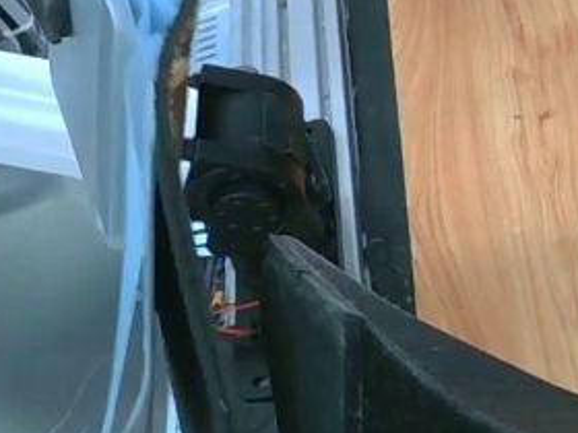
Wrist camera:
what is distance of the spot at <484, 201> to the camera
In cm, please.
57.4

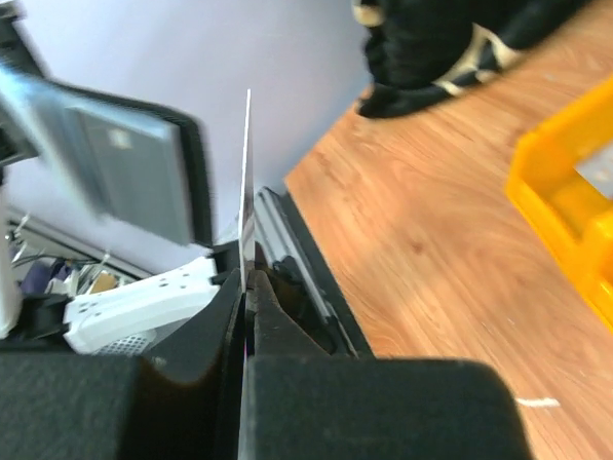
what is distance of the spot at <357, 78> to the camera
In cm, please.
79.5

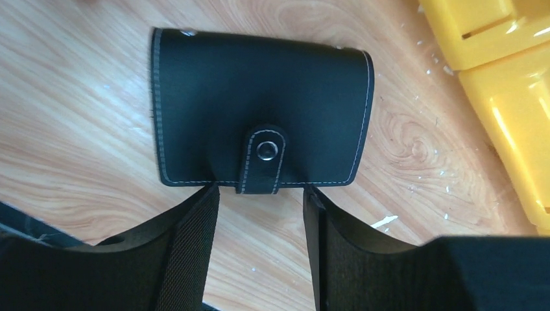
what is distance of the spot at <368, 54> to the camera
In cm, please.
14.4

